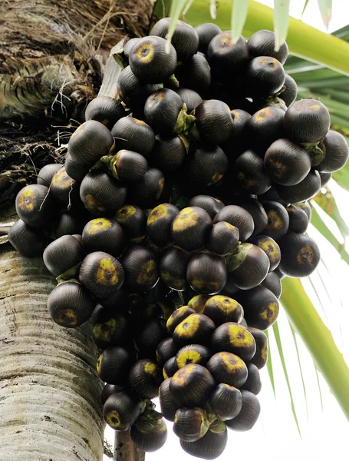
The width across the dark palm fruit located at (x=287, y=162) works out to 0.07 metres.
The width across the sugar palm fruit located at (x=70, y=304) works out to 0.07 metres.
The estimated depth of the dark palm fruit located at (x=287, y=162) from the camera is 1.53 metres.
